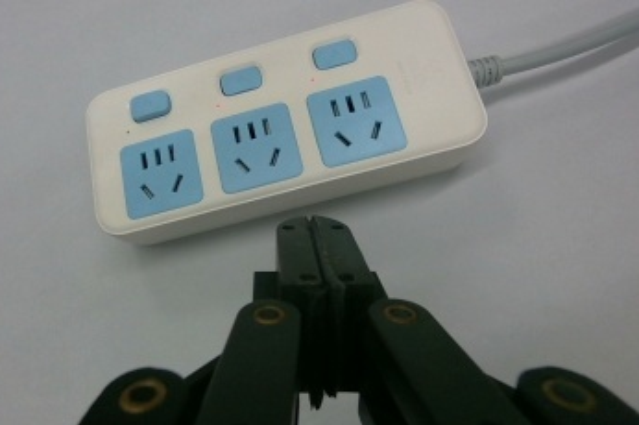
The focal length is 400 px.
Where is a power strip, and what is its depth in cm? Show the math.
Pixel: (333, 113)
Endpoints: (93, 182), (467, 74)
Span in pixels = sqrt((467 - 93)^2 + (182 - 74)^2) = 389 px
Actual span ≈ 16.3 cm
Depth = focal length * actual span / span in pixels = 400 * 16.3 / 389 = 16.8 cm
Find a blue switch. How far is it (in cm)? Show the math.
Pixel: (150, 106)
Endpoints: (132, 112), (169, 99)
Span in pixels = sqrt((169 - 132)^2 + (112 - 99)^2) = 39 px
Actual span ≈ 1.7 cm
Depth = focal length * actual span / span in pixels = 400 * 1.7 / 39 = 17.4 cm
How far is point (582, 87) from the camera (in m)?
0.183
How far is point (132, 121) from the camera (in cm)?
17.9
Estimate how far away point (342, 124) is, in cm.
16.3
